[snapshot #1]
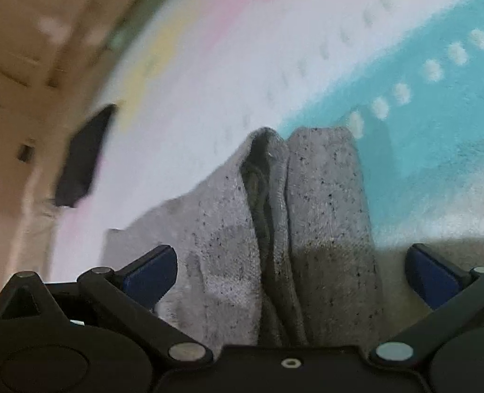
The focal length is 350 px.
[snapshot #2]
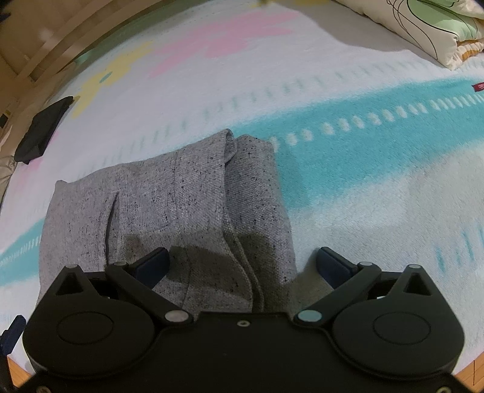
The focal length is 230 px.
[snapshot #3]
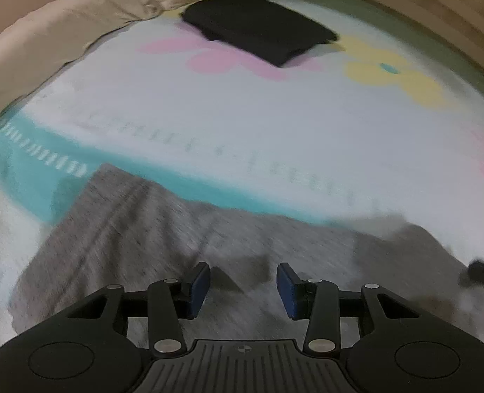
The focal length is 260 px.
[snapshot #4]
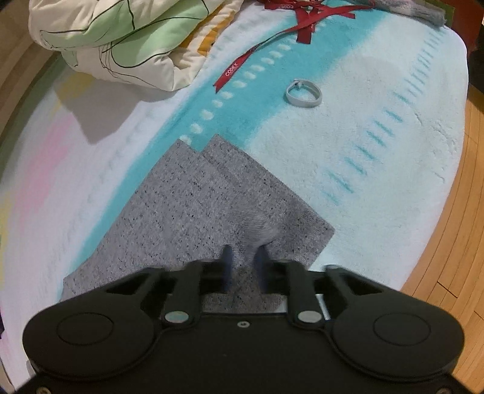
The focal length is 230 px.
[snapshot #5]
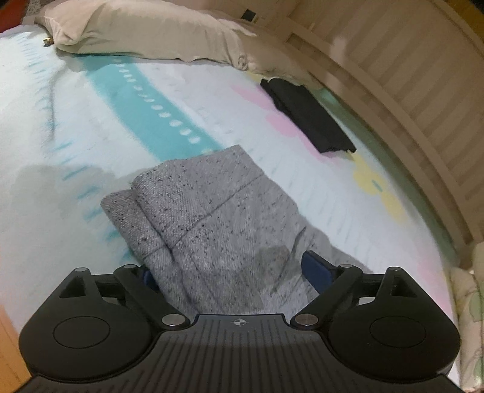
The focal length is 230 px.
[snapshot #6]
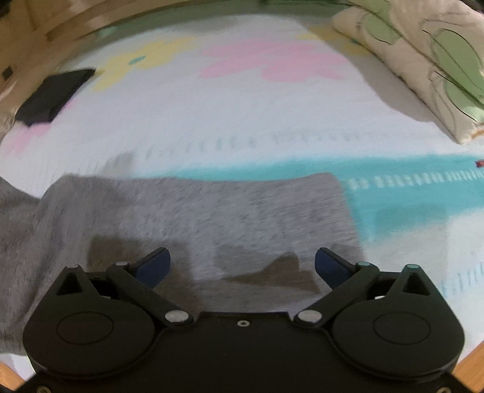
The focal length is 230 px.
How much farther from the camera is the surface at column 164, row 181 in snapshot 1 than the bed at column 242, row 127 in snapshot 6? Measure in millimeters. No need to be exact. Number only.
90
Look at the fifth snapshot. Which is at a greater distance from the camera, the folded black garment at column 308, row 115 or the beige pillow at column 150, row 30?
folded black garment
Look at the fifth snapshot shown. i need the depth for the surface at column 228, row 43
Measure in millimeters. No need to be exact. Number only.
474
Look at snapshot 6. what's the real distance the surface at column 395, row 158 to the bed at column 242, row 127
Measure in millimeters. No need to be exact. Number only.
192
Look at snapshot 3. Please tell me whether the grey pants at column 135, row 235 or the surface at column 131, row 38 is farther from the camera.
surface at column 131, row 38
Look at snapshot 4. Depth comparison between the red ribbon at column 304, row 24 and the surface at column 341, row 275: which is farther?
red ribbon at column 304, row 24
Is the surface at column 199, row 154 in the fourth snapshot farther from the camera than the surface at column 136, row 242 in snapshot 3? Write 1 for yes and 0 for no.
1
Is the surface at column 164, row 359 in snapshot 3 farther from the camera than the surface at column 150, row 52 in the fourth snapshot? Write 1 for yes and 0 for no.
0
